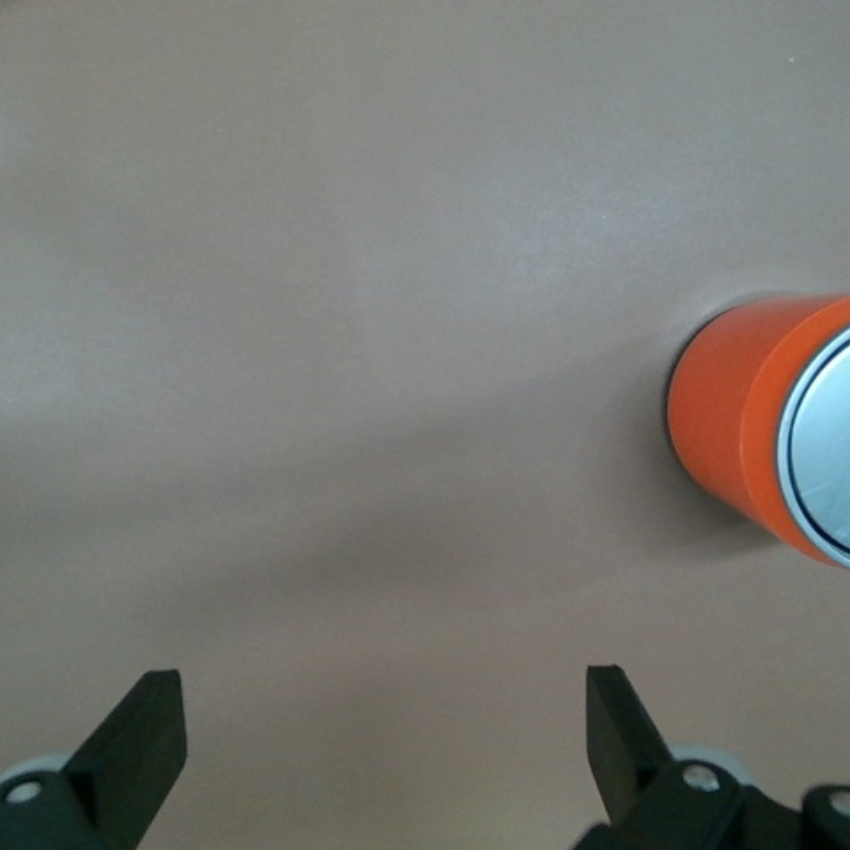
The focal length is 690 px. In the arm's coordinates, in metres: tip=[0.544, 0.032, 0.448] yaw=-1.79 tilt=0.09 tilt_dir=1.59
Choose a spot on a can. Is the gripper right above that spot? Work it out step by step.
Can: pixel (834, 415)
Where the gripper would land: (459, 425)
Error right in the picture: about 0.227 m
Error up in the picture: about 0.030 m
Picture right, in the arm's axes = (cos(yaw), sin(yaw)) = (cos(-1.79), sin(-1.79)) = (-0.217, -0.976)
Picture up, in the arm's axes = (-sin(yaw), cos(yaw)) = (0.976, -0.217)
Move = error right * picture right + error up * picture up = 0.227 * (-0.217, -0.976) + 0.030 * (0.976, -0.217) = (-0.020, -0.228) m
Target = tip + move = (0.544, 0.032) + (-0.020, -0.228) = (0.524, -0.196) m
Distance to move = sqrt((-0.020)^2 + (-0.228)^2) = 0.229 m
Lined up (within 0.02 m)? 0.229 >= 0.02, so no
